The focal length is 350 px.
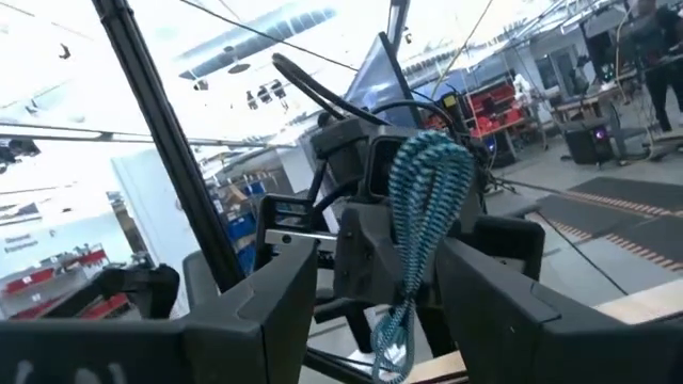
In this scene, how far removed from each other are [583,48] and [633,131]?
1.149m

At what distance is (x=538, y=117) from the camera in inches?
175.75

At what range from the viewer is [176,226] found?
3.890m

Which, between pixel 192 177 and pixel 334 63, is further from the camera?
pixel 334 63

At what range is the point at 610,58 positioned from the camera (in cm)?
394.5

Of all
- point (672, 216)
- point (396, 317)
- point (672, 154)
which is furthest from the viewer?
point (672, 154)

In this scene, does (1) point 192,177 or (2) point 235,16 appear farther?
(2) point 235,16

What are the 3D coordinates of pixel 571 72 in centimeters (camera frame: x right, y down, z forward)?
(284.7, -150.9, 421.0)

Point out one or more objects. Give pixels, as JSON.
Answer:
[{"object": "light blue braided USB-C cable", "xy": [424, 203]}]

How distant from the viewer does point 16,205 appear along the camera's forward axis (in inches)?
140.18

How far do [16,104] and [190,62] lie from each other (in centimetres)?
162.1

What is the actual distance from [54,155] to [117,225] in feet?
3.312

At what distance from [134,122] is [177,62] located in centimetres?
94.9

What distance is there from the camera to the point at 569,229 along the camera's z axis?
2.941 meters

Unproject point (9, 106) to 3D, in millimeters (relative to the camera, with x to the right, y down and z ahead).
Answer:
(-3081, -814, 3160)

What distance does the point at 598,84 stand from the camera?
4060 millimetres

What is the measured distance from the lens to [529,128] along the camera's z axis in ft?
14.769

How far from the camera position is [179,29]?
346.1 centimetres
